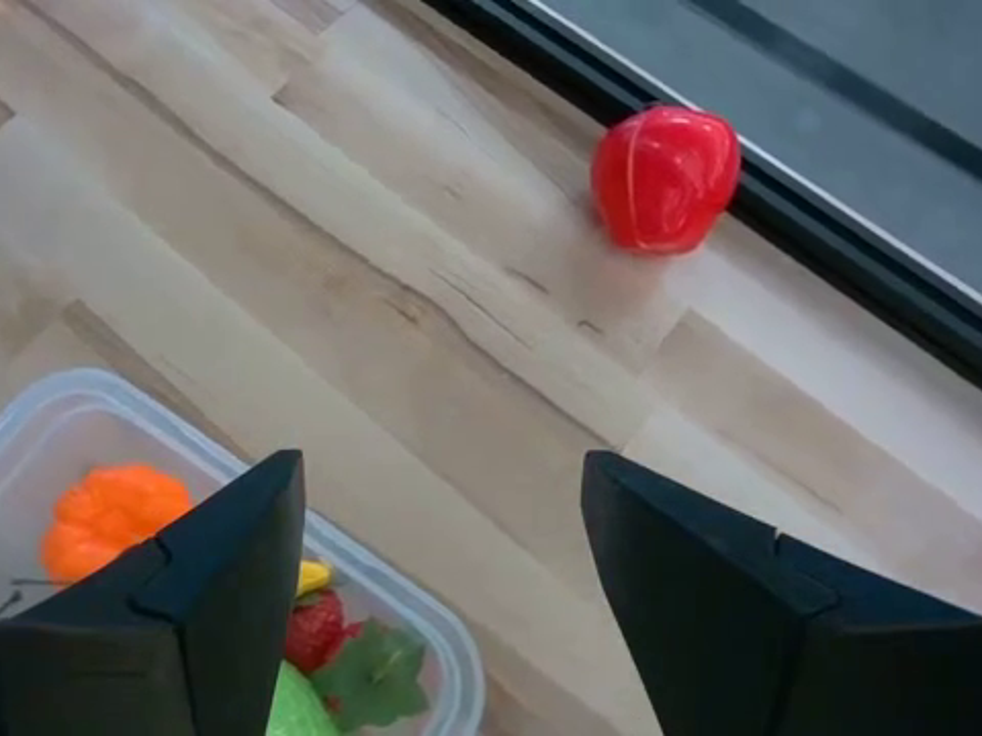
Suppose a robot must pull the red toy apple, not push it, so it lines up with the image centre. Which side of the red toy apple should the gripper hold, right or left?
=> left
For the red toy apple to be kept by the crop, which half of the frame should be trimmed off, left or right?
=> left
